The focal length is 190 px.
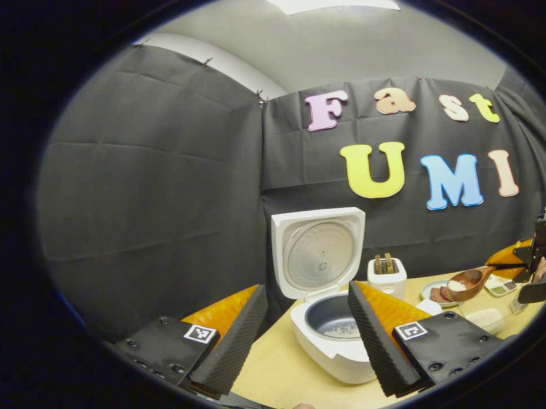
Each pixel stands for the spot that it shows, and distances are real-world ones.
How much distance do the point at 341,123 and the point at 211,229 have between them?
3.255ft

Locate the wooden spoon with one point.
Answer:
(467, 284)

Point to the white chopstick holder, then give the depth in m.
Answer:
[387, 278], 0.454 m

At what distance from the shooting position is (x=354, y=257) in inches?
18.19

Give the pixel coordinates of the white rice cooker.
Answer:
[336,352]

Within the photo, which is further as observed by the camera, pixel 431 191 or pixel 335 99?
pixel 335 99

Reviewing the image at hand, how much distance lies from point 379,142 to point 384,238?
0.587 meters

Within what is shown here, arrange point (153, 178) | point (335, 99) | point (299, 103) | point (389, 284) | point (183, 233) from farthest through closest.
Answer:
1. point (299, 103)
2. point (335, 99)
3. point (183, 233)
4. point (153, 178)
5. point (389, 284)

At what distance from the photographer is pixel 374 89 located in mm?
810

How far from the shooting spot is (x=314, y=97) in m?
1.059

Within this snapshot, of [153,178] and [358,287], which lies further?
[153,178]

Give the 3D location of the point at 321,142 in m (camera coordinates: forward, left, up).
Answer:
(1.001, -0.280, 0.428)

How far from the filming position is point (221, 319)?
0.088m

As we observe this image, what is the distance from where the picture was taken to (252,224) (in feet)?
3.539

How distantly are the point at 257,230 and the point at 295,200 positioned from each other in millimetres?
310

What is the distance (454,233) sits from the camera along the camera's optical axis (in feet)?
1.770

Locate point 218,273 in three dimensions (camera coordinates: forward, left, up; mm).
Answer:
(816, 285, -382)

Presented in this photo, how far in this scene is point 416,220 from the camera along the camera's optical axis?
2.241 ft

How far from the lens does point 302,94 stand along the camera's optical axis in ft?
3.696

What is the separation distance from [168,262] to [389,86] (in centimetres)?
162.0
